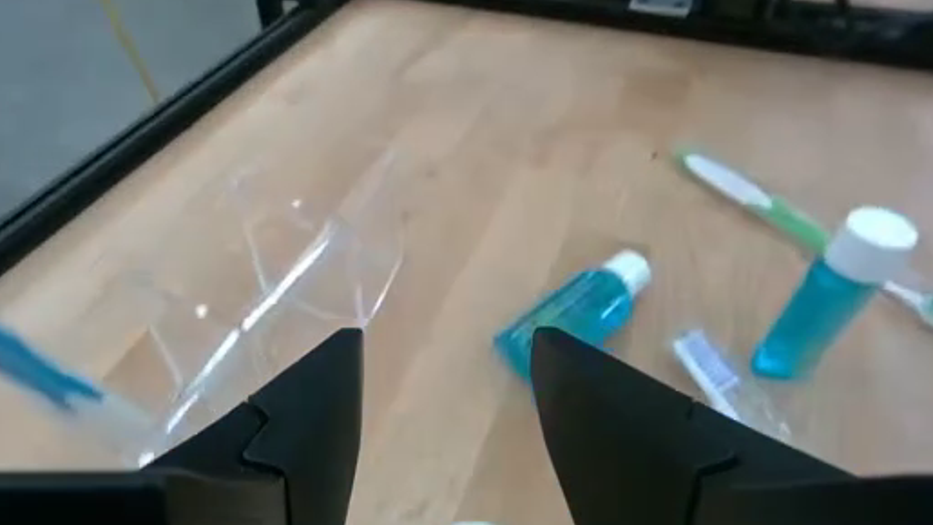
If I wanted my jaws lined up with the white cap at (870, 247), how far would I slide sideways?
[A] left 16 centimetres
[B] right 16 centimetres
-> B
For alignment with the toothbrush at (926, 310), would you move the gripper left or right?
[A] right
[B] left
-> A
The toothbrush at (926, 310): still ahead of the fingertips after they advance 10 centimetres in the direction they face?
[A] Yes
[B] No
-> A
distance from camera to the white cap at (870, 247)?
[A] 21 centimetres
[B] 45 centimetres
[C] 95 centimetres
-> A
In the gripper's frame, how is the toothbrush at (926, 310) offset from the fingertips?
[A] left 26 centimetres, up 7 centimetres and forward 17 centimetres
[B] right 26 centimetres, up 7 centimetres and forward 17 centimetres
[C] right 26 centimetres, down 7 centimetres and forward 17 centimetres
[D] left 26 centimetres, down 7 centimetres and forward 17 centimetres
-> C
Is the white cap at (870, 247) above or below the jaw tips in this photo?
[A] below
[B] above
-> B
